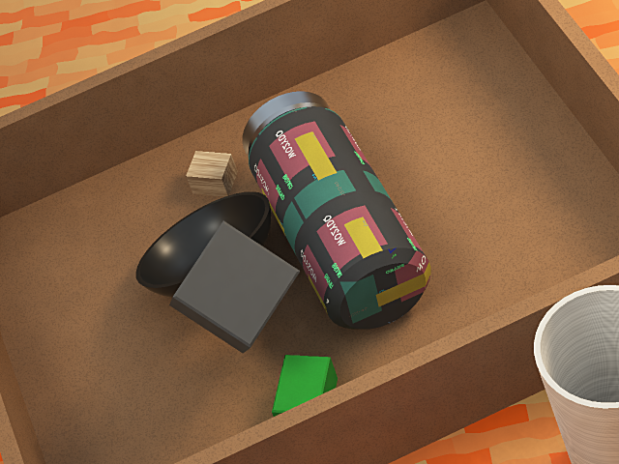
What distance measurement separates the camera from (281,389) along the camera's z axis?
2.830 feet

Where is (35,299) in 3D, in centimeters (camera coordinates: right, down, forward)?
(-17.1, 4.2, 97.0)

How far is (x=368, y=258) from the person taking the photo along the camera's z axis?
0.856m

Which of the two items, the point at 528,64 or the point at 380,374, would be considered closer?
the point at 380,374

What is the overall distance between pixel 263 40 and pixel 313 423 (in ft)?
0.990

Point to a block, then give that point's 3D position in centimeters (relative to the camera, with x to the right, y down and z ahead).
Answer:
(212, 173), at (-6.1, -3.7, 98.0)

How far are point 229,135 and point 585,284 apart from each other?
30.5 cm

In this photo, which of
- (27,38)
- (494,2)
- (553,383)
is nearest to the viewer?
(553,383)

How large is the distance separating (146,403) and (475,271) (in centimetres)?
20.8

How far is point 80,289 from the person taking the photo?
3.174ft

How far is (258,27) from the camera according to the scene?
3.246 ft

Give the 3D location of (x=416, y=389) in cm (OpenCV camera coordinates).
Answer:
(5.6, 8.2, 81.1)

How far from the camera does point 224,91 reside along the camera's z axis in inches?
40.03

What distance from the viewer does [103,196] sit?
1.011 metres

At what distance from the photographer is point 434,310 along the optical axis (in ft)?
2.966

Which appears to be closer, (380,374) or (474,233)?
(380,374)

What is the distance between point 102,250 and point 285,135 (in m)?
0.148

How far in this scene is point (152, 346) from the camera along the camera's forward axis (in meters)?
0.929
